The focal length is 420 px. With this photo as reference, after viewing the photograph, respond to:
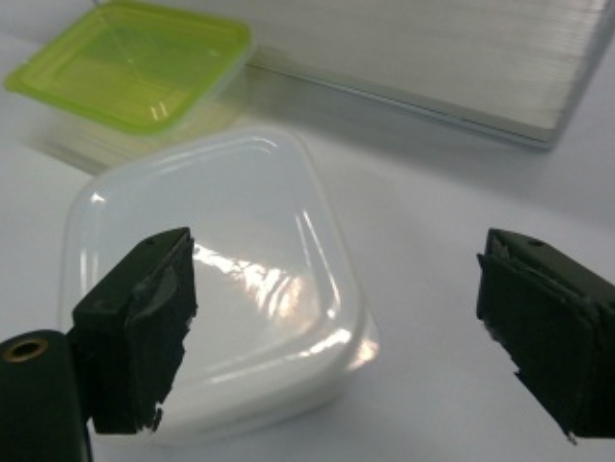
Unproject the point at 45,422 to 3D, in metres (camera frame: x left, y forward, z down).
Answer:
(0.032, 0.050, 0.023)

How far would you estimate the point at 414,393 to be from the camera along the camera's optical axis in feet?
0.617

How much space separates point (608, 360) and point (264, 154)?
0.148 metres

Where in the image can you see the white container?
(212, 318)

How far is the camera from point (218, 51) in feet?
0.931

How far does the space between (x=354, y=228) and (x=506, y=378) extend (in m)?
0.104

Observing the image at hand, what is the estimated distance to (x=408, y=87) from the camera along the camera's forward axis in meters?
0.267

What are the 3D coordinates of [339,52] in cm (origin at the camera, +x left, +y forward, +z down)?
(-2.2, 29.7, -12.6)

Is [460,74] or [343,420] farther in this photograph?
[460,74]

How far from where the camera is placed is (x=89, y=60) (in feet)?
1.014

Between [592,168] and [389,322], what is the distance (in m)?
0.147

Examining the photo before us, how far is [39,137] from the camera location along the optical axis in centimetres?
31.8

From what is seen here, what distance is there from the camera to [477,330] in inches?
7.79

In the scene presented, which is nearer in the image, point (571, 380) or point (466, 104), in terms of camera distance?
point (571, 380)

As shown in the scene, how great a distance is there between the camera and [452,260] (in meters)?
0.218

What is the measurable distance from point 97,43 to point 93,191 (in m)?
0.181

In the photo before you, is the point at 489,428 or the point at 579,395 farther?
the point at 489,428

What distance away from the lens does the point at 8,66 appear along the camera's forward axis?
0.380 m
